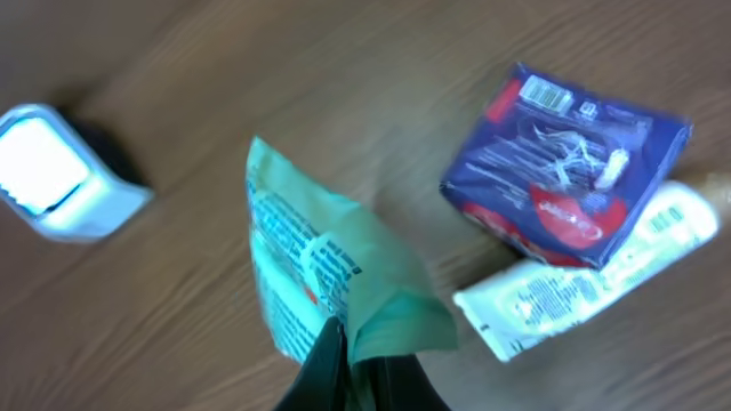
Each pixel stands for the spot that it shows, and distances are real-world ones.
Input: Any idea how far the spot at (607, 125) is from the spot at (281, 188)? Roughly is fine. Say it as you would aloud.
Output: two hundred forty-two millimetres
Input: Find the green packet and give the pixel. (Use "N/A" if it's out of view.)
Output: (326, 274)
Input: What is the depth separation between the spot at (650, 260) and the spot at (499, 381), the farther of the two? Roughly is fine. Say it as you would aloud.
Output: sixty-four millimetres
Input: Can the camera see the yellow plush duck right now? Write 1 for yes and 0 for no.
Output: 0
